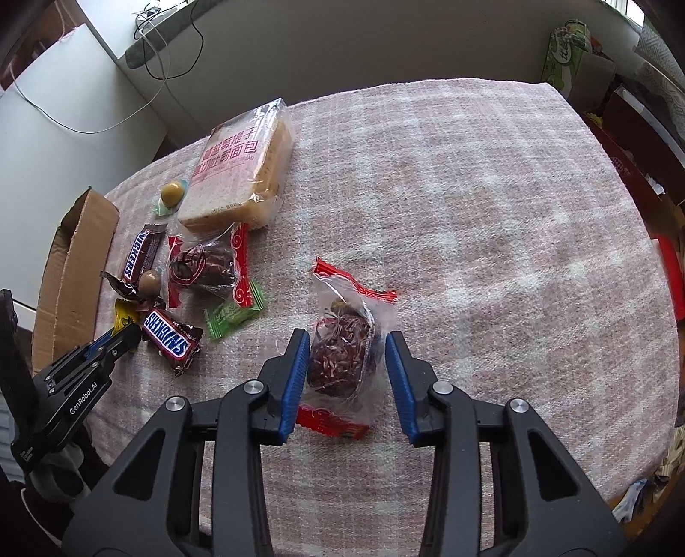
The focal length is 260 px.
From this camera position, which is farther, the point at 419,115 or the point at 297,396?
the point at 419,115

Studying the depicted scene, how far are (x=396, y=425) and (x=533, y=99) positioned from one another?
32.8 centimetres

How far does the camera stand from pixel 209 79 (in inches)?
18.36

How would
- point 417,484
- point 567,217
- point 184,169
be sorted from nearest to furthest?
point 417,484 < point 567,217 < point 184,169

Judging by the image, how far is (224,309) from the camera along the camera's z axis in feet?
0.546

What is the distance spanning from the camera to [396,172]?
0.595 ft

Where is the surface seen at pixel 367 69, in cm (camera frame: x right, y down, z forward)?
(5.8, -49.0, 50.2)

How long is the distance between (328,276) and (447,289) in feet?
0.223

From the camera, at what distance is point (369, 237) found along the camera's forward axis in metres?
0.166

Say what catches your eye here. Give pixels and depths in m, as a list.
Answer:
- pinkish plaid cloth (492, 223): 0.149 m

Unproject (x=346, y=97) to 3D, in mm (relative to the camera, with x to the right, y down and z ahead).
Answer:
(3, -178, 229)

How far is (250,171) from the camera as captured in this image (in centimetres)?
15.8

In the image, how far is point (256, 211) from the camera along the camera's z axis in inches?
6.44

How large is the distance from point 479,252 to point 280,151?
16.0cm

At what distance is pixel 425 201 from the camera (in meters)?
0.166

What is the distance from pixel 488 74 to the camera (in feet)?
1.573

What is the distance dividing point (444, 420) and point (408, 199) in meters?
0.142

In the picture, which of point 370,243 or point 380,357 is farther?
point 370,243
